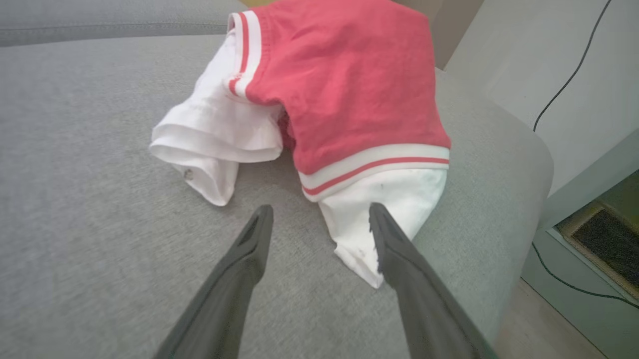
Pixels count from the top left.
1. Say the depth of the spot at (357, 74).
Close to 14.3 centimeters.
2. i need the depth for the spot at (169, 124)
The spot at (169, 124) sits about 12.9 centimeters away.
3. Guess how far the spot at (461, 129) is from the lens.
Maybe 37.9 centimeters.
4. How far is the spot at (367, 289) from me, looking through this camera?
It's about 15.8 centimeters away.
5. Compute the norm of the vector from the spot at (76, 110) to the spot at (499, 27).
Looks like 101.4 centimeters.
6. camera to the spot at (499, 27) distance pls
The depth is 72.0 centimeters.
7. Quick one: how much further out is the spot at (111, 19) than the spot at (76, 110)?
Close to 20.9 centimeters.
